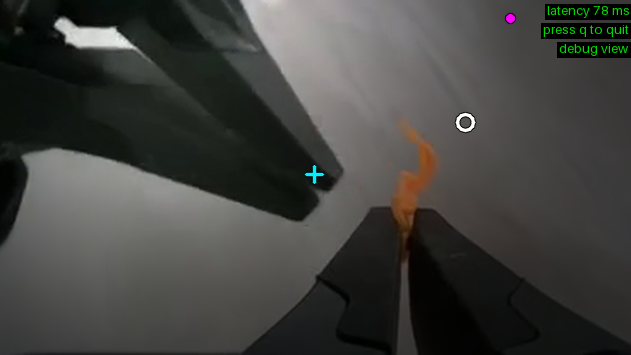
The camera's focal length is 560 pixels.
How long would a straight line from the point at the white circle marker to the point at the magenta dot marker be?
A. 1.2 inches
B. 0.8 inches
A.

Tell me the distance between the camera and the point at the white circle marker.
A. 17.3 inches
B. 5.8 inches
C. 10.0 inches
B.

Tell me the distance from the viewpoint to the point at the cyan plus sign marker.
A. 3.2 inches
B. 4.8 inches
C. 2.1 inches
B.

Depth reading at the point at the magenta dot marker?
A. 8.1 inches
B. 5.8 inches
B.

